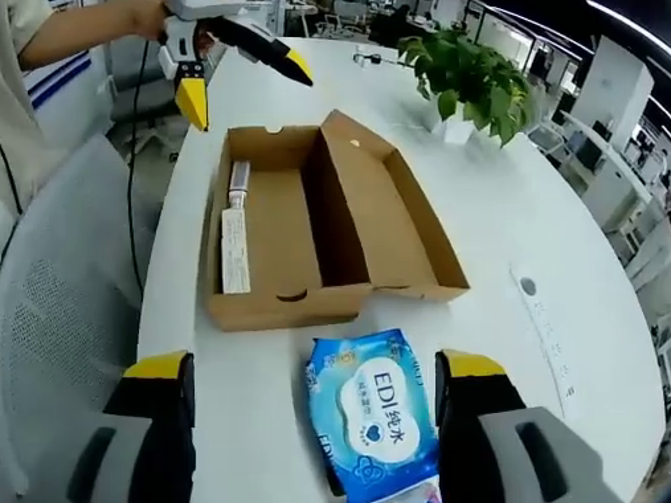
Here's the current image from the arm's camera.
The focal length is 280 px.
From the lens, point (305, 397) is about 268 millimeters away.
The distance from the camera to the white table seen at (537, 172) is 696 millimeters.
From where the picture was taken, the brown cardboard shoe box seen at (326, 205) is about 388 millimeters away.
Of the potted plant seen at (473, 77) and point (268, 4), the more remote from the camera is point (268, 4).
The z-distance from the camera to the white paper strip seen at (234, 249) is 287 millimeters.
